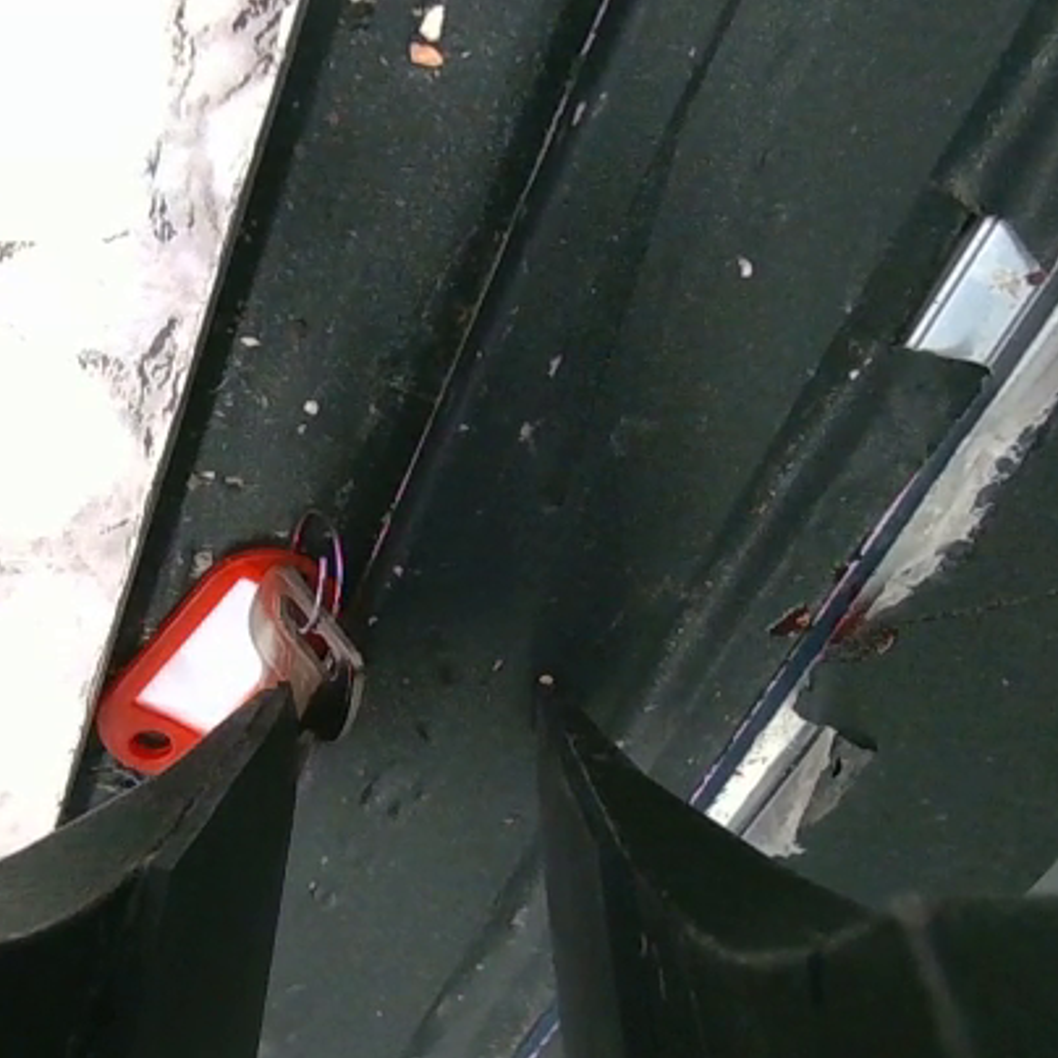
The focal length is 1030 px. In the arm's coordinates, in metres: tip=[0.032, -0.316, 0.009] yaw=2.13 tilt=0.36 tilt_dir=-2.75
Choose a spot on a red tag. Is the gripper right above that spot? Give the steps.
Red tag: pixel (200, 669)
Spot straight below the gripper: (416, 713)
Gap right in the picture ≈ -0.030 m
Gap up in the picture ≈ 0.008 m
Picture right, in the arm's axes = (cos(yaw), sin(yaw)) = (cos(2.13), sin(2.13)) = (-0.531, 0.848)
Picture up, in the arm's axes = (-sin(yaw), cos(yaw)) = (-0.848, -0.531)
Move = gap right * picture right + gap up * picture up = -0.030 * (-0.531, 0.848) + 0.008 * (-0.848, -0.531) = (0.009, -0.030) m
Goal = tip + move = (0.032, -0.316) + (0.009, -0.030) = (0.041, -0.346) m
Length of the move = sqrt(0.009^2 + (-0.030)^2) = 0.031 m
Lined up (within 0.02 m)? 0.031 >= 0.02, so no
